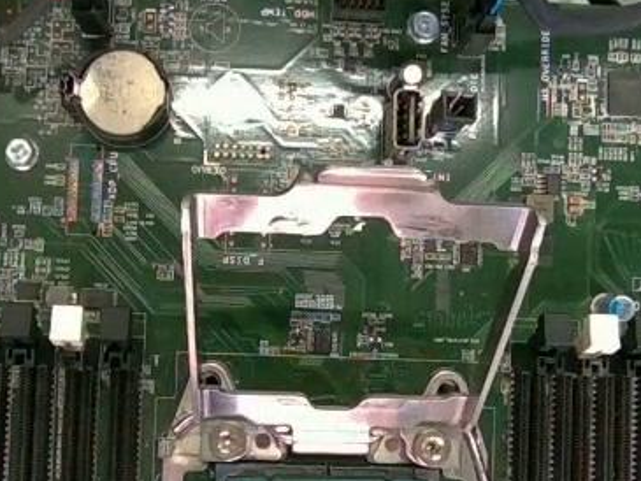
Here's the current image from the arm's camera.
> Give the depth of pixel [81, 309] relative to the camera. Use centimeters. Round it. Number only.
14
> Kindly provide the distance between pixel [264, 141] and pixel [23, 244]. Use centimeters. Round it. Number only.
6
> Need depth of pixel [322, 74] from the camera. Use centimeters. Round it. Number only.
17
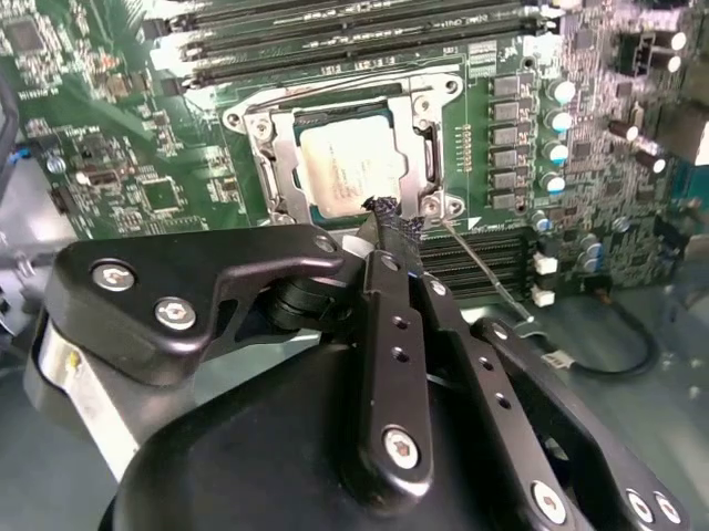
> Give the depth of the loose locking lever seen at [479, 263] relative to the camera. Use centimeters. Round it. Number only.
22
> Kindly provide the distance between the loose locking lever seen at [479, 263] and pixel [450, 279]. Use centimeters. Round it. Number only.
2
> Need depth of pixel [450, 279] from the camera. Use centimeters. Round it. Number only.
23
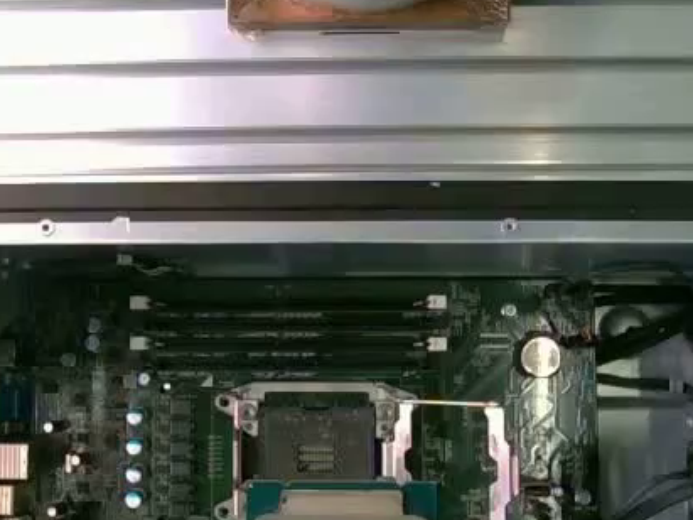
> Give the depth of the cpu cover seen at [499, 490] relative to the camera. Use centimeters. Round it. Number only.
29
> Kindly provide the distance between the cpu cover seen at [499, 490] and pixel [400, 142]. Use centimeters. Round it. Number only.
19
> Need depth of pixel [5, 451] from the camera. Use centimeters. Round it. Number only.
30
